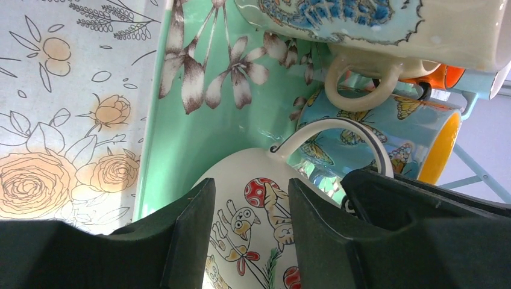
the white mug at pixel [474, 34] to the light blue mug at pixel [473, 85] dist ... 0.269 m.
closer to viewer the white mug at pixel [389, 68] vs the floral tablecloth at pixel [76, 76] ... The floral tablecloth.
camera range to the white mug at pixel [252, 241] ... 0.140 m.
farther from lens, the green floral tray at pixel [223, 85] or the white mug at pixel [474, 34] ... The green floral tray.
